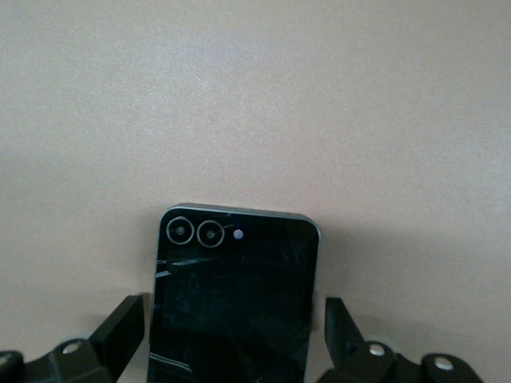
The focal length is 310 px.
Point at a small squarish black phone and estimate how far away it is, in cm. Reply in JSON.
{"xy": [231, 318], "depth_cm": 14.0}
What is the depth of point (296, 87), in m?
0.150
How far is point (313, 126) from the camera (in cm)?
15.1
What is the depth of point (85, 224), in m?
0.152
